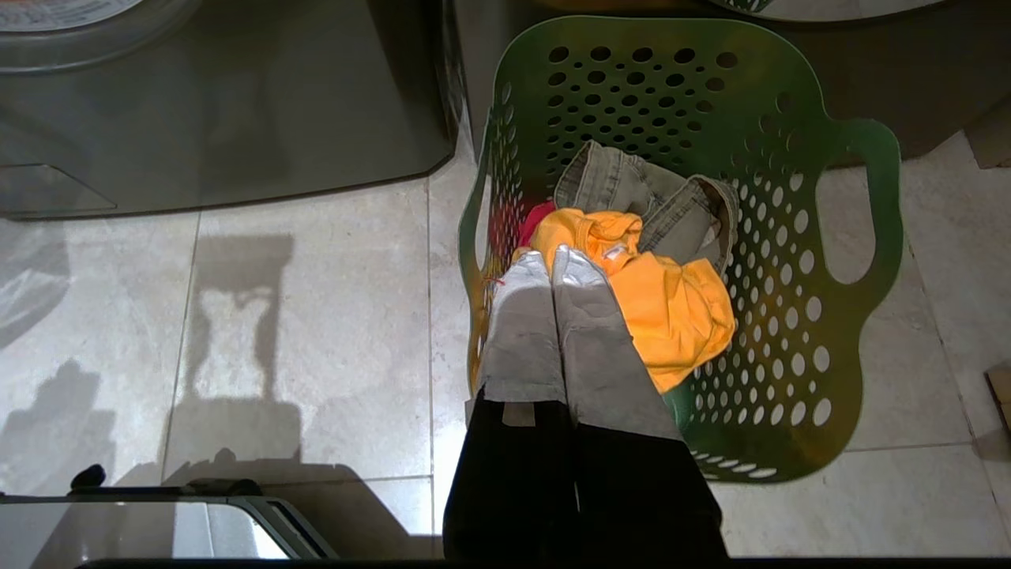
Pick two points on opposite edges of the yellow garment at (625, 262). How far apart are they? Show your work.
Real size ≈ 20.3 cm
Endpoints: (577, 209), (712, 357)
Size in pixels = √((712 − 577)² + (357 − 209)²) = 200 px
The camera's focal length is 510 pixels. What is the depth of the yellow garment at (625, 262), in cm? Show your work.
Depth = focal length × real size / size in pixels = 510 × 20.3 / 200 = 51.8 cm
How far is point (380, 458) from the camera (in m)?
0.621
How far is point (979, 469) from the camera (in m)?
0.602
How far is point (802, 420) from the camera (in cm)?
38.9
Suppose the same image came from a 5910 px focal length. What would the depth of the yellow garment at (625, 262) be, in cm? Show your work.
Depth = focal length × real size / size in pixels = 5910 × 20.3 / 200 = 599.9 cm
